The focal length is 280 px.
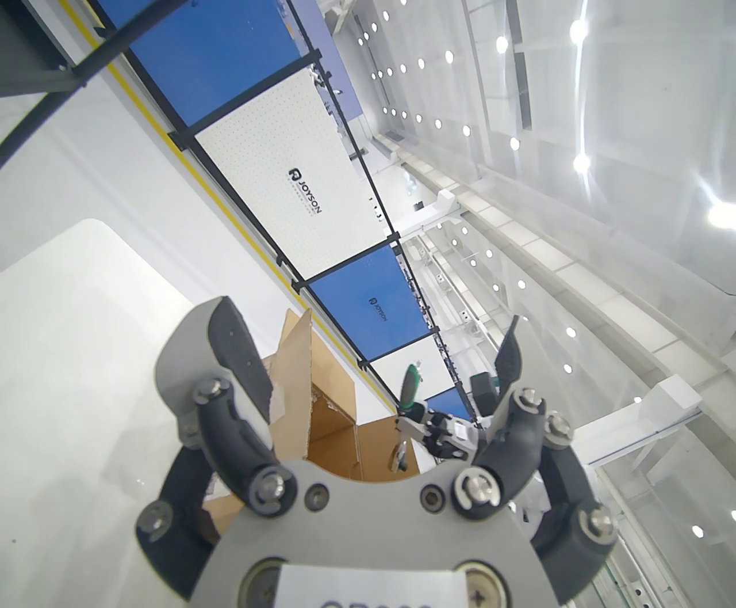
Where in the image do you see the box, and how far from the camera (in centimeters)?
[332, 403], 60.2 centimeters

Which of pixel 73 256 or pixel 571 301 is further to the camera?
pixel 571 301

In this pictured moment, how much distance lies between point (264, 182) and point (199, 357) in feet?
8.372

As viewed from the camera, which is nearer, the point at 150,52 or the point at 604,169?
the point at 150,52

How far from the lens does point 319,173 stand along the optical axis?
2276 millimetres

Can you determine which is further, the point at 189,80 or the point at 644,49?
the point at 644,49

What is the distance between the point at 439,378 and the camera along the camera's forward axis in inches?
173.15

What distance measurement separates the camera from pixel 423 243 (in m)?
7.967

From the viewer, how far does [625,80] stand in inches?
119.87

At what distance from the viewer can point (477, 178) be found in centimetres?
680.8

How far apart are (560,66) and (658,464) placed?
23.233 ft

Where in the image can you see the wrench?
(410, 383)

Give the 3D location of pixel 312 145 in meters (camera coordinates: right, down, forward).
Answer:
(-0.481, -1.258, 2.145)

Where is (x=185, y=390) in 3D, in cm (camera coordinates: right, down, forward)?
(-5.6, 2.5, 7.9)

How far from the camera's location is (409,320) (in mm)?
3500

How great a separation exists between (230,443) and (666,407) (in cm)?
599.1

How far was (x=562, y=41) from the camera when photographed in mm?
3465

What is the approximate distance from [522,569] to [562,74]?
574.4cm

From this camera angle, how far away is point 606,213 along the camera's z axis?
4301 millimetres
